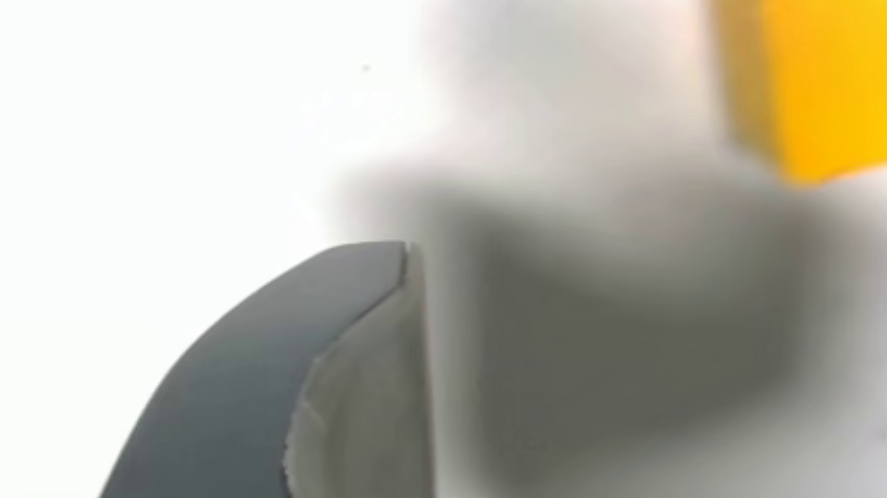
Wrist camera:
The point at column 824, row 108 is 41mm above the table.
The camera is 196mm above the table.
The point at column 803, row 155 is 41mm above the table.
